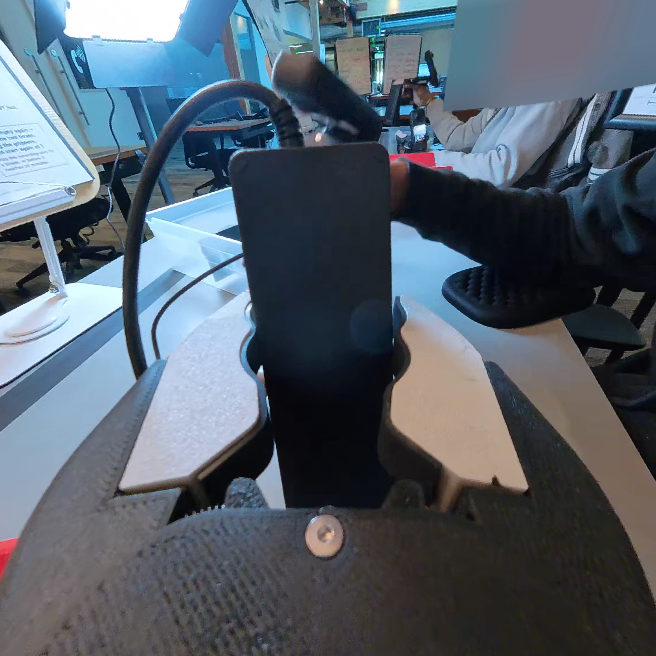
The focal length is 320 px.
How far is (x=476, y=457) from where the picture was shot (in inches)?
2.62

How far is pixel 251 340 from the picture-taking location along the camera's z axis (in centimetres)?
9.9

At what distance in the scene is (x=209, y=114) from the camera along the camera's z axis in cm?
375.7

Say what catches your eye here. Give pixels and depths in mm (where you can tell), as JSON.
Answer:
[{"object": "clear white tray", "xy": [195, 223]}, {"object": "white document stand", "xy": [23, 334], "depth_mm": 423}, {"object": "black USB hub", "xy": [313, 252], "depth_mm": 94}]

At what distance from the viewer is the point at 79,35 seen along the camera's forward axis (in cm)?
55.7

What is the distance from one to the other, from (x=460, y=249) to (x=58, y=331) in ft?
1.81

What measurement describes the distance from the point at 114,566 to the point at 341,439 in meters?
0.08

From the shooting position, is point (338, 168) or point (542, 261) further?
point (542, 261)

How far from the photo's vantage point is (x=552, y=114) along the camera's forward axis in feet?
2.53

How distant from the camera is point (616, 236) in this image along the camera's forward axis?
351mm

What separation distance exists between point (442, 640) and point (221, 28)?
0.92 m

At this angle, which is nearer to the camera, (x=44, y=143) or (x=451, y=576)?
(x=451, y=576)

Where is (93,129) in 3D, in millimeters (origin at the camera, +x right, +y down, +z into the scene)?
(-3434, -2918, 4554)

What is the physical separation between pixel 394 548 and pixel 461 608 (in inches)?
0.41

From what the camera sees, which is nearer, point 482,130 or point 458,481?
point 458,481

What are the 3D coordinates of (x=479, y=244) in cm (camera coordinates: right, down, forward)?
(19.2, -10.6, 39.6)

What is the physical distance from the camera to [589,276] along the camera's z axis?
39.5cm

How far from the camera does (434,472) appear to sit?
6.5 centimetres
